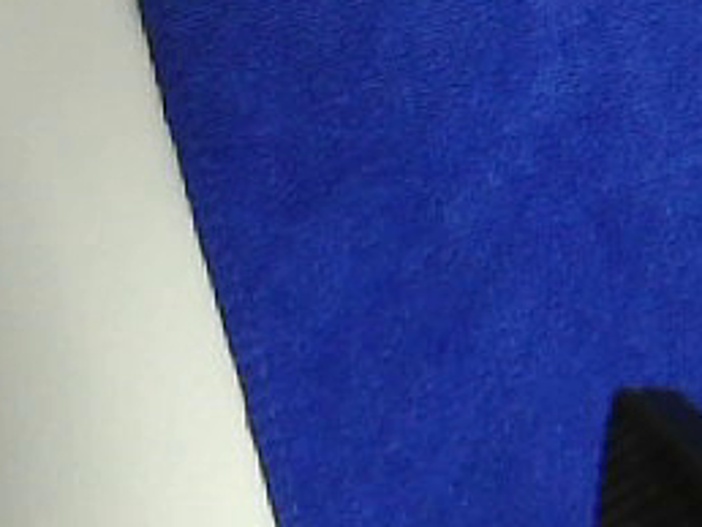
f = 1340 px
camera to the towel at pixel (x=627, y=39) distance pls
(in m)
0.295
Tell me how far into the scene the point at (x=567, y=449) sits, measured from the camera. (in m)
0.298
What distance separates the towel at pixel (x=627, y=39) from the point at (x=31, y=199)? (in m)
0.133
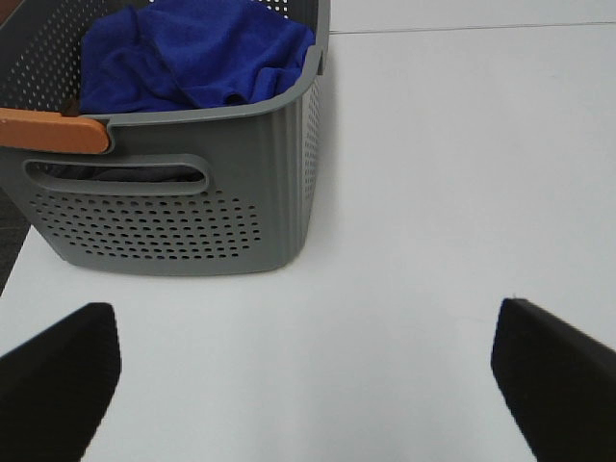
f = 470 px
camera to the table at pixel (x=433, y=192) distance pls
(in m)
0.483
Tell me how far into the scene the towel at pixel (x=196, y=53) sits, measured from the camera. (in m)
0.514
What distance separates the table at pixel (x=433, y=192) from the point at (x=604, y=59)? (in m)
0.355
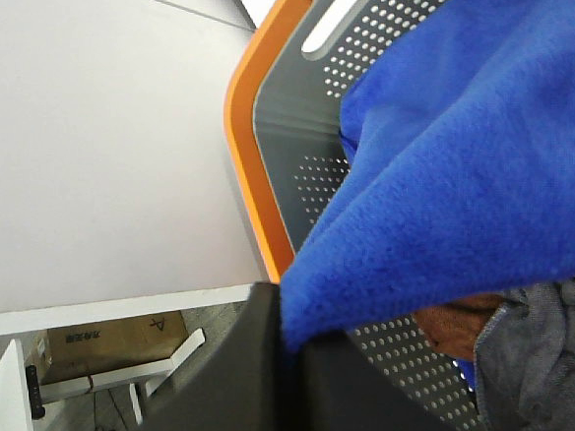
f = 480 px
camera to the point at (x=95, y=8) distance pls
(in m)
0.499
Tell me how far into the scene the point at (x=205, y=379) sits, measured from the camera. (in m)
0.078
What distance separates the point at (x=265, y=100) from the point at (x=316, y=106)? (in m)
0.055
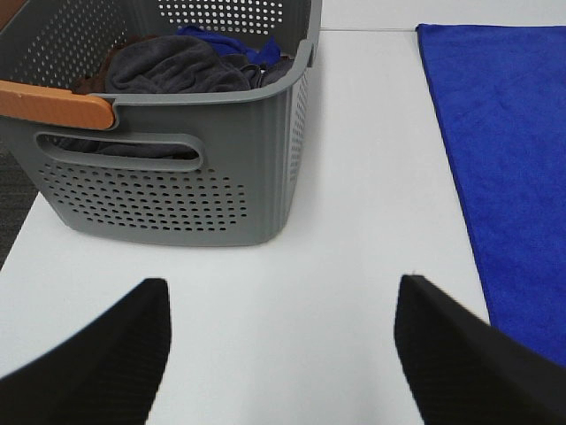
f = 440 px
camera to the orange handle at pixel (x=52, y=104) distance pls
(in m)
0.275
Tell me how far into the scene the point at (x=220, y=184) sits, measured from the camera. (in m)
0.344
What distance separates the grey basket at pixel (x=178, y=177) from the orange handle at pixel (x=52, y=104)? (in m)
0.097
